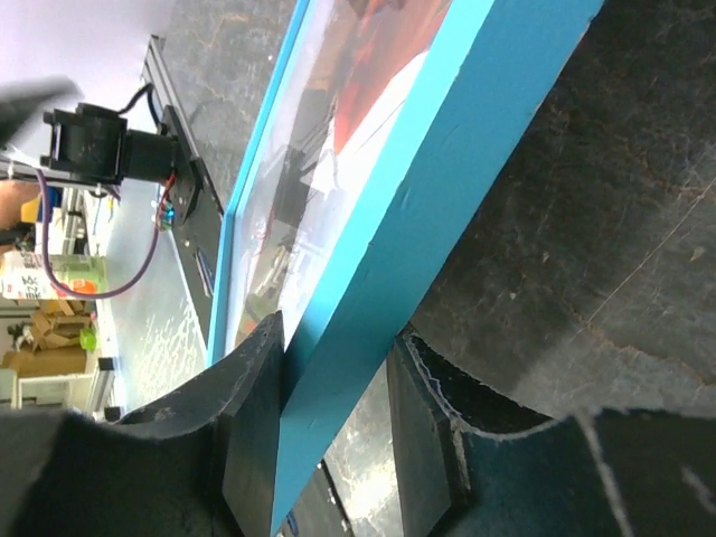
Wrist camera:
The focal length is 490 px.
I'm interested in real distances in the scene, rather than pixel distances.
> What is the direct line distance between point <634, 314> and point <20, 380>?
5829 millimetres
> Looking at this photo, what's the depth of point <163, 412>?
73 millimetres
> Which is the more faraway one, point <251, 483> or point <553, 273>?
point <553, 273>
> Find the depth of point <20, 380>.
4713 millimetres
